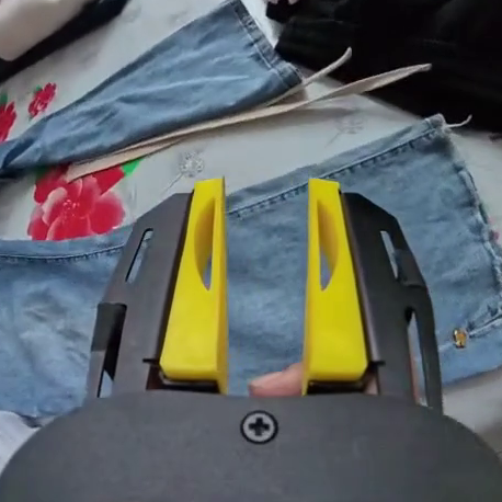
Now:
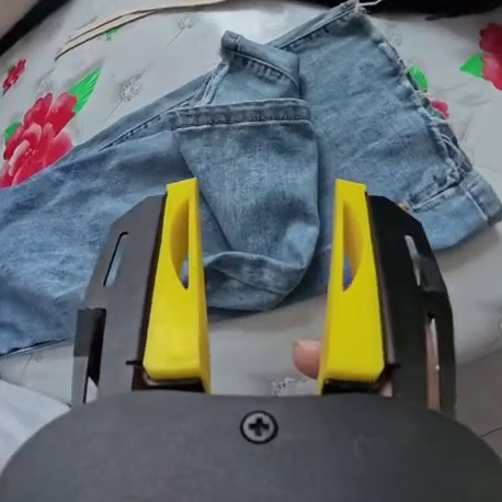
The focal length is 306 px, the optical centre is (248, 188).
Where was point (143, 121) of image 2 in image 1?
hidden
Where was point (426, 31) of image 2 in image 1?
[489, 151]
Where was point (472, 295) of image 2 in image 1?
[489, 395]
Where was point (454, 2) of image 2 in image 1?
out of view
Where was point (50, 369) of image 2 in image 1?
hidden
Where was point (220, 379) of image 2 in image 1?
hidden
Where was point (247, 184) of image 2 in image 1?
hidden
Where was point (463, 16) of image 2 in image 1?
out of view
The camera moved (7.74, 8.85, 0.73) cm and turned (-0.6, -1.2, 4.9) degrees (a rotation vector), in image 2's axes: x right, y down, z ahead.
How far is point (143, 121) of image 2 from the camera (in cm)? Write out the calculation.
Same point in image 1: hidden, so can't triangulate
Depth by eye ≈ 29.3 cm
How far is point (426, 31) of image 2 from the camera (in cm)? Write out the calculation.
Same point in image 1: (489, 151)
Lens distortion: too large to triangulate
Depth by eye ≈ 23.7 cm
